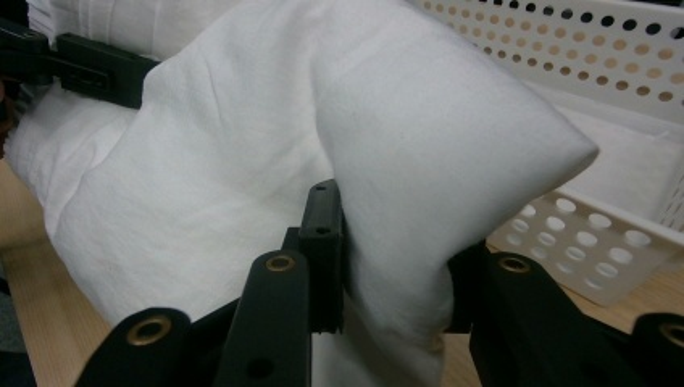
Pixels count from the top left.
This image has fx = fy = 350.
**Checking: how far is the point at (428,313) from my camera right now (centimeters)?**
7.7 centimeters

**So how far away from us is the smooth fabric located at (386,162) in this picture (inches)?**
3.1 inches

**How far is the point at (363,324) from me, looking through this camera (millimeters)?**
88 millimeters

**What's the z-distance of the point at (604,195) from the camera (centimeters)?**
24.8 centimeters

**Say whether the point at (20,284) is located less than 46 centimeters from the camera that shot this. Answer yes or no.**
yes

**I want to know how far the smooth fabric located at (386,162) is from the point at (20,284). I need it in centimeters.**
32.7 centimeters

